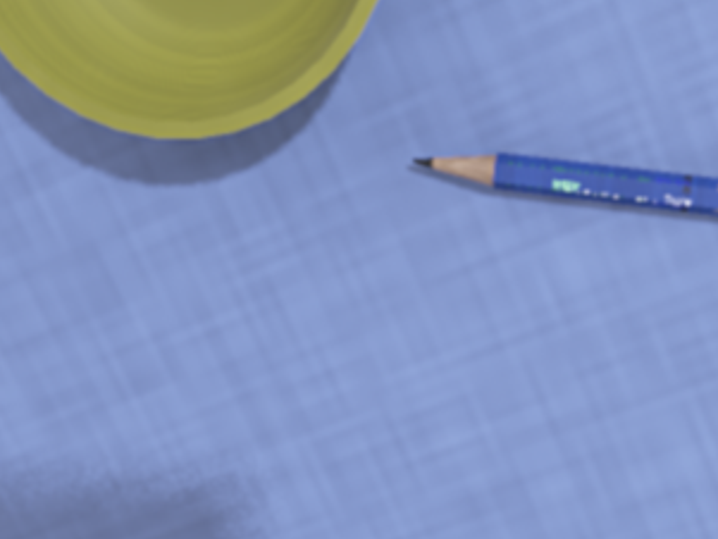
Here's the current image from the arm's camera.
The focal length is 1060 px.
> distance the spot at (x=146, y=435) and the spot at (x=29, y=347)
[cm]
~3.3 centimeters.
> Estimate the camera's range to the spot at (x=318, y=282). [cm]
~23.1 centimeters.
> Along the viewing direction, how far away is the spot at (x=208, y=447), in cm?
~24.6 centimeters.
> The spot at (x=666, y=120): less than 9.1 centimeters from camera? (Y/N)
N.
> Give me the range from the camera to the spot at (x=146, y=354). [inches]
~9.7 inches.
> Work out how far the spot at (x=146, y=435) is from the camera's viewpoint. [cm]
~24.9 centimeters.
